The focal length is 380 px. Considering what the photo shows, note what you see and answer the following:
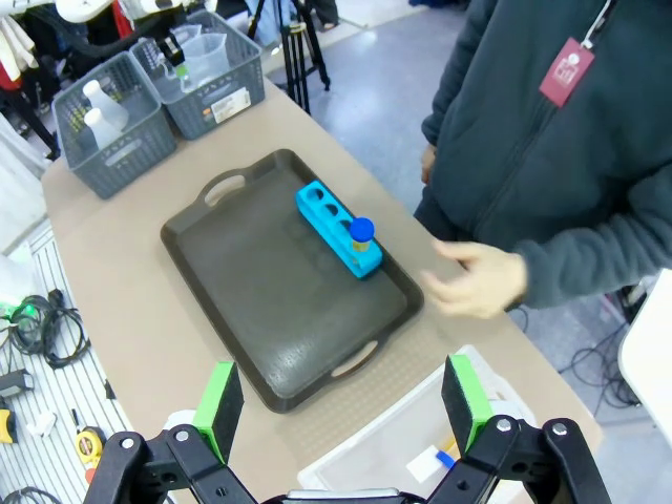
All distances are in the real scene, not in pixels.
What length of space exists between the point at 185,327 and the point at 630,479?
187.3 centimetres

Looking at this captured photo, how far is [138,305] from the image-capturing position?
0.601 m

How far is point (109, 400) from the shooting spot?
654mm

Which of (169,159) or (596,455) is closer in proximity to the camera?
(169,159)

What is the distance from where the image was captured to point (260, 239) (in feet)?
2.086

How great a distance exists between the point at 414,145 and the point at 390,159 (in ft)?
0.526

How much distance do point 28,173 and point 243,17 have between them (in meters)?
1.574

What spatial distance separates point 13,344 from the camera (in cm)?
66.2

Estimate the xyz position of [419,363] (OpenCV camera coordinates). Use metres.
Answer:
(0.125, 0.158, 0.550)

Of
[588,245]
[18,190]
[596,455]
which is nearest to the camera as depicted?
[588,245]

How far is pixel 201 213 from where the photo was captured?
0.659 metres

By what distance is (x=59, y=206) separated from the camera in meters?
0.697

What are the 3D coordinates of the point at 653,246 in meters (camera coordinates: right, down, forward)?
(0.402, -0.016, 0.362)

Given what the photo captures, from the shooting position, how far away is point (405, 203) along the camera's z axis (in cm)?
172.3

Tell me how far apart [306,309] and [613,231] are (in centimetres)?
46.3

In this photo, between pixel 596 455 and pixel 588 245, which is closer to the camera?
pixel 588 245

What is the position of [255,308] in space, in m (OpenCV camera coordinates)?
(-0.127, 0.078, 0.588)

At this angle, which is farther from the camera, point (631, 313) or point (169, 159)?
point (631, 313)

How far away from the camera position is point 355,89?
6.719 ft

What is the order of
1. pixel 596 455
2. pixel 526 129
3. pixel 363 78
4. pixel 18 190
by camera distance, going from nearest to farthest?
pixel 526 129 < pixel 596 455 < pixel 18 190 < pixel 363 78

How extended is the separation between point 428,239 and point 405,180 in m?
1.210

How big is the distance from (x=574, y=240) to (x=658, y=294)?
40.2 cm

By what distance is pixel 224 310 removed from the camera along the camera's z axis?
590 millimetres
